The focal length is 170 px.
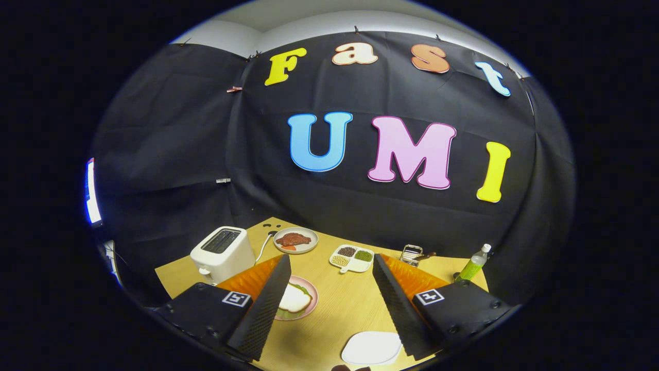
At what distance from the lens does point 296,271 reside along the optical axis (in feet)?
1.705

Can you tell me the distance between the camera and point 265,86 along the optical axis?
2.511 ft

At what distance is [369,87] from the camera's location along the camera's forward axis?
57.2 centimetres

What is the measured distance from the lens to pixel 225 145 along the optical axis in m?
0.905

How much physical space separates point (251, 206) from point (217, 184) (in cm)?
29.5

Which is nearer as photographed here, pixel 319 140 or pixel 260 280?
pixel 260 280

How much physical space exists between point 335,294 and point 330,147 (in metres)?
0.647

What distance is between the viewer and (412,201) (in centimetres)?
63.7

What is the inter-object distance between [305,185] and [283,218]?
29.4 centimetres

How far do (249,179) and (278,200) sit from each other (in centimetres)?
26.7

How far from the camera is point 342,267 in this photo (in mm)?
542

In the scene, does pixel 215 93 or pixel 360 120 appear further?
pixel 215 93

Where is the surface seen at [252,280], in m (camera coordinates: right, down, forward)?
(-0.059, 0.072, 0.095)

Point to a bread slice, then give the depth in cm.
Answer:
(292, 299), 35.9 cm

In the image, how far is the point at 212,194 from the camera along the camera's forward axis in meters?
0.872

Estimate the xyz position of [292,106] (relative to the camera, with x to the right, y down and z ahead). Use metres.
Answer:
(-0.213, -0.500, 0.734)

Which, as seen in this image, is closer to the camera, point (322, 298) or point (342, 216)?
point (322, 298)

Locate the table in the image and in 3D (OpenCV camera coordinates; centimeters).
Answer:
(334,304), at (0.2, 36.6, 38.1)

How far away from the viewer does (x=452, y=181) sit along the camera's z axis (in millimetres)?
551
